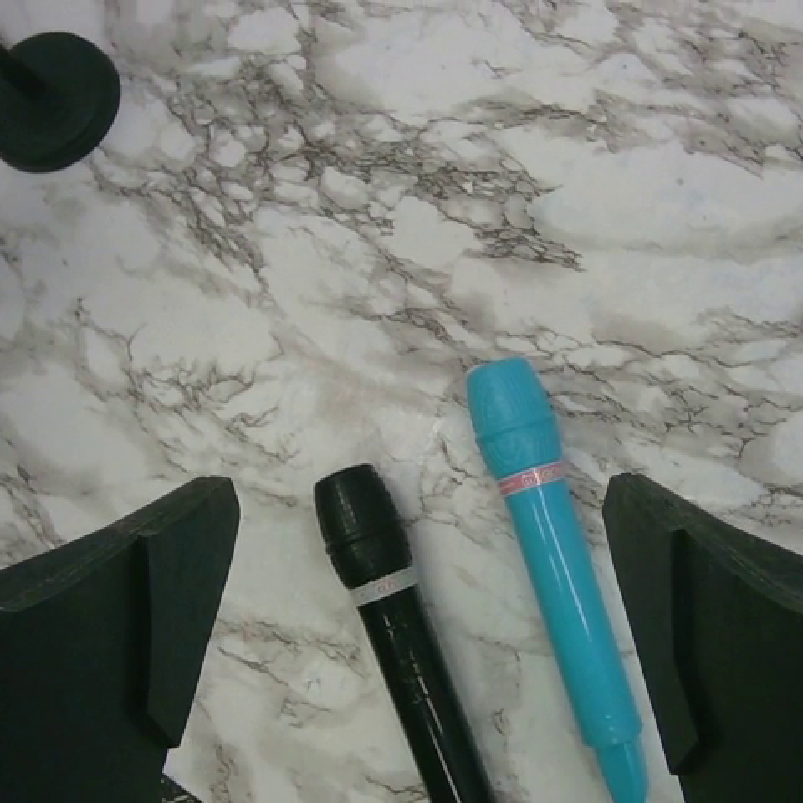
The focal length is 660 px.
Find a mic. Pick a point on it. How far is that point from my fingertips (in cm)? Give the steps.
Where the fingertips would meet: at (419, 492), depth ≈ 14.9 cm
Mic: at (362, 527), depth ≈ 34.5 cm
Forward = object depth − fingertip depth = 34.5 − 14.9 = 19.6 cm
Right of the fingertips ≈ -3.8 cm
Down from the fingertips ≈ 4.5 cm
Straight-line distance = √(forward² + right² + down²) = √(19.6² + (-3.8)² + 4.5²) = 20.5 cm
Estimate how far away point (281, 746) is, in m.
0.368
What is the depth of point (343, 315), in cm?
41.6
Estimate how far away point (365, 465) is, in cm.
36.2
